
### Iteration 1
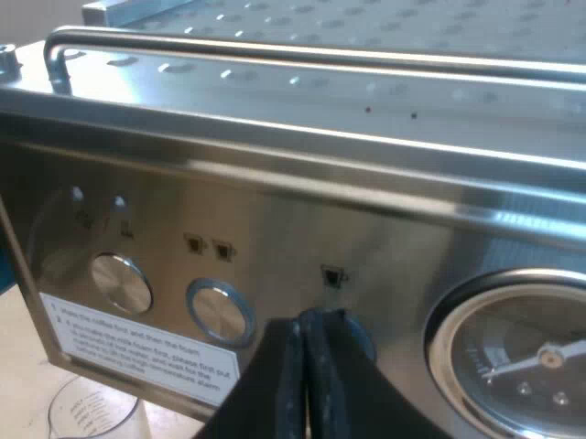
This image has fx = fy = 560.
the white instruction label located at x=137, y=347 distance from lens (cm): 16.2
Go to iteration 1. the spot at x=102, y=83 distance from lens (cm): 13.1

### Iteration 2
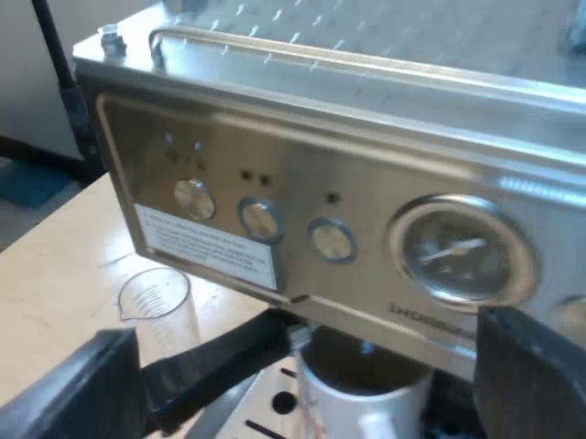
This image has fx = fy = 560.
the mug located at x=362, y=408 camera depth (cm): 29.3
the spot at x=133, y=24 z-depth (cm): 22.7
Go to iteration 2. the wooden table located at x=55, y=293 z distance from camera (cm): 56.8
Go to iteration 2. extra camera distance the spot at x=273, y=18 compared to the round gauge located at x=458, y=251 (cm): 4.5
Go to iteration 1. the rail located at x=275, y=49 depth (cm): 11.7
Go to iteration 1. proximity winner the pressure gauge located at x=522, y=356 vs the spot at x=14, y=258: pressure gauge located at x=522, y=356
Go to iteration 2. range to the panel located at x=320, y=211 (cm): 19.4
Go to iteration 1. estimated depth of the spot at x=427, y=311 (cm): 11.2
